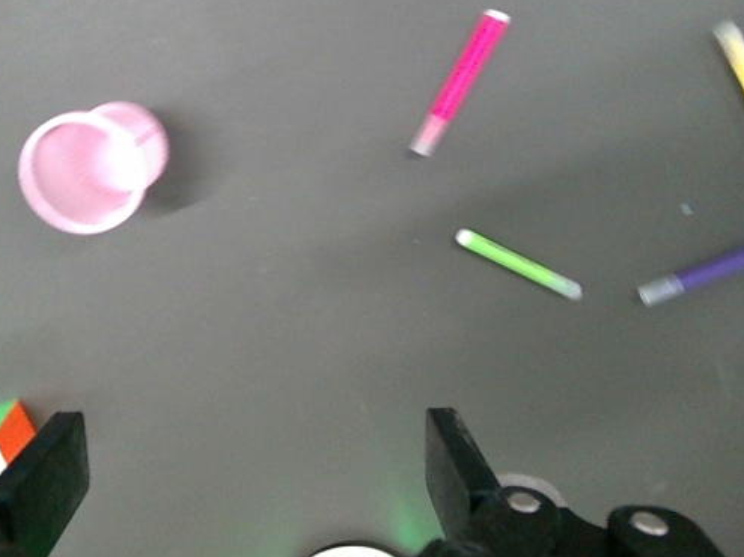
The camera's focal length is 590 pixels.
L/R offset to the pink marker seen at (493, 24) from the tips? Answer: 17.6 centimeters to the right.
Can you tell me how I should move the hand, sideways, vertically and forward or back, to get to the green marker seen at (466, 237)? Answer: 16.7 centimeters to the right / 2.1 centimeters up / 37.9 centimeters forward.
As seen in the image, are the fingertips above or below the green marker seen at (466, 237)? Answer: Below.
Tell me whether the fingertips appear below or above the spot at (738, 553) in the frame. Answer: Above.
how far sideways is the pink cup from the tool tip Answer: 17.2 centimeters to the left.
